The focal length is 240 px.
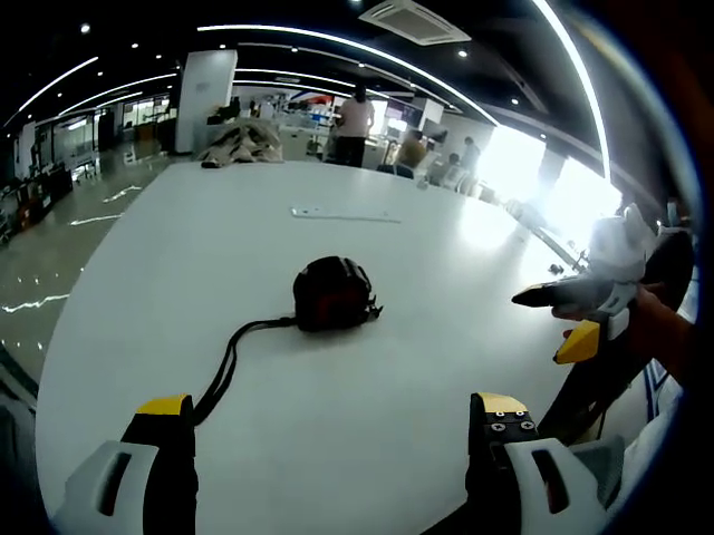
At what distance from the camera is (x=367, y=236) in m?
0.505

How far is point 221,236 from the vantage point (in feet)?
1.269

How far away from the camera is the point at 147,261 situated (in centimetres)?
29.2

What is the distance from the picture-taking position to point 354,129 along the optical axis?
8.481 ft

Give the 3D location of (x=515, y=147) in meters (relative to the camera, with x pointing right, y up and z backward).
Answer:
(4.048, 3.158, -3.704)

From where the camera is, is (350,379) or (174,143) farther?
(174,143)

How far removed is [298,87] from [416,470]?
23.275ft

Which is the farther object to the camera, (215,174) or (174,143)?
(174,143)

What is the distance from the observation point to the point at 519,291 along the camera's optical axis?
1.681ft

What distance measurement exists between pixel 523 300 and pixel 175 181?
0.888 m

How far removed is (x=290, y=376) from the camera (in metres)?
0.228

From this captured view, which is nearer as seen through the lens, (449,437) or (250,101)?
(449,437)

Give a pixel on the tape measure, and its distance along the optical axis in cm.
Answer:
(333, 292), 24.2 cm

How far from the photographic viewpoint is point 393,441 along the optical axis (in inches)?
7.56

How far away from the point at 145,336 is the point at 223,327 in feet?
0.347

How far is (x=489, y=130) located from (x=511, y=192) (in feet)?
6.378

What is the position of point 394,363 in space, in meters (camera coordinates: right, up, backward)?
(0.062, -0.097, -0.268)

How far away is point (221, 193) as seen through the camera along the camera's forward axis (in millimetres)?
538
